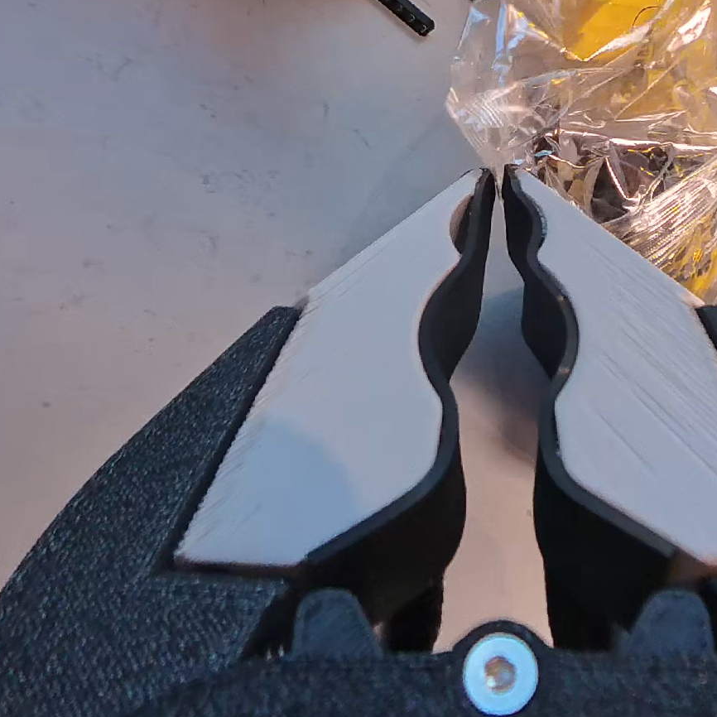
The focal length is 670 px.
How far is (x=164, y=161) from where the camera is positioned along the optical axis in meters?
0.25

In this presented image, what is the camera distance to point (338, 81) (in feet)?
0.97

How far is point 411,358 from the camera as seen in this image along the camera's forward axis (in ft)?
0.29

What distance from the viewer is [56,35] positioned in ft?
0.83

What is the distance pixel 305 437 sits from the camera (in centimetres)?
8.2

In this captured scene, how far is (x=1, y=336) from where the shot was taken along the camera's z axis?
210mm

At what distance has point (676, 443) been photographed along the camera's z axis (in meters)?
0.07
